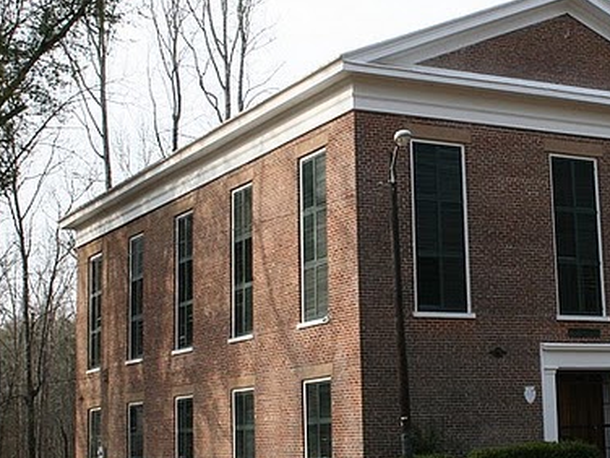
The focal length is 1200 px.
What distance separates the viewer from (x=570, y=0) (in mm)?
25583

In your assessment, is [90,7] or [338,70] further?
[90,7]

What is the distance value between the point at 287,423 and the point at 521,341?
5068 mm

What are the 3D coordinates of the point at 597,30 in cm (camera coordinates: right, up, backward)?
(643, 438, -2600)

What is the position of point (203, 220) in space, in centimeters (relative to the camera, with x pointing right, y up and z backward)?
(-244, 21, -2940)

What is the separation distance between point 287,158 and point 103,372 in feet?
41.4

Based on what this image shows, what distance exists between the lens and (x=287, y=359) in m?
24.9

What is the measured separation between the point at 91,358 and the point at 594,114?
58.9ft

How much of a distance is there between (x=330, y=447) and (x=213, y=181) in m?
8.34

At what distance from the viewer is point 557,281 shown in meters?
24.6

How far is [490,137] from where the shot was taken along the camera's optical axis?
24.4 meters

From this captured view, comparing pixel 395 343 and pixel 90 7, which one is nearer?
pixel 395 343

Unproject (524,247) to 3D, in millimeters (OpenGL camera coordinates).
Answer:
(4507, -382, -24358)

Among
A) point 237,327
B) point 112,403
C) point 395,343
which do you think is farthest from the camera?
point 112,403

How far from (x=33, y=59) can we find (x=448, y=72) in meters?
11.2

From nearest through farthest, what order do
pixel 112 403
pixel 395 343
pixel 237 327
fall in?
pixel 395 343 < pixel 237 327 < pixel 112 403

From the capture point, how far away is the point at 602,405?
25184mm

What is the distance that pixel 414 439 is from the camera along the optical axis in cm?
2230

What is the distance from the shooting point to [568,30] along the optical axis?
1014 inches

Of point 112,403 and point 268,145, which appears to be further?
point 112,403

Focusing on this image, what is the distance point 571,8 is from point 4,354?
3949cm

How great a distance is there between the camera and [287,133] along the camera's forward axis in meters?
25.5

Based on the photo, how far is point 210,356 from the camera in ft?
93.3
